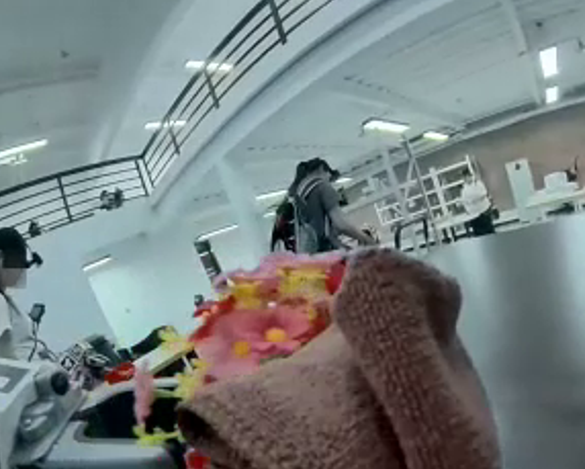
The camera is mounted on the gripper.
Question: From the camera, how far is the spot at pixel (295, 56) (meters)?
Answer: Roughly 3.04 m from the viewpoint.

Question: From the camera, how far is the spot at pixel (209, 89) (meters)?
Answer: Roughly 4.46 m from the viewpoint.

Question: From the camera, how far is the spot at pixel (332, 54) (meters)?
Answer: Roughly 2.84 m from the viewpoint.

